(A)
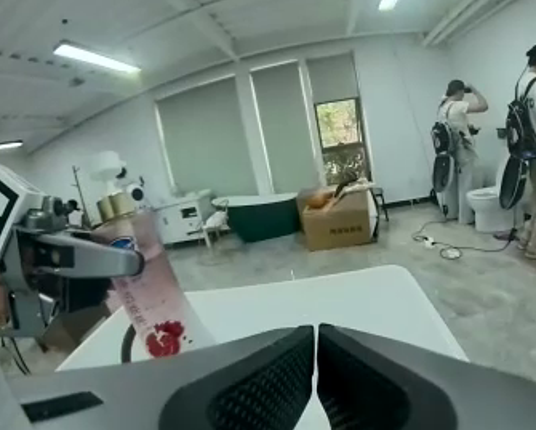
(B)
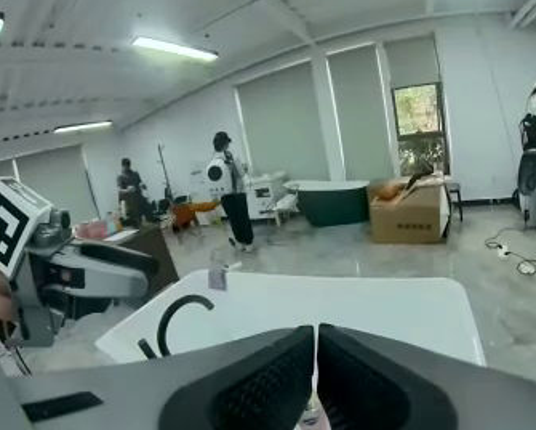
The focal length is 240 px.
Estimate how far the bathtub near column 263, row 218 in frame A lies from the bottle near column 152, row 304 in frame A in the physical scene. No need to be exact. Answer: 11 feet
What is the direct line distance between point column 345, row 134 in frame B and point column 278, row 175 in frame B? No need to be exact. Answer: 4 feet
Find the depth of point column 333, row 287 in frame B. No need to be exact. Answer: 4 feet
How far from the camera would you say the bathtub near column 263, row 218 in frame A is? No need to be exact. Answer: 12 feet
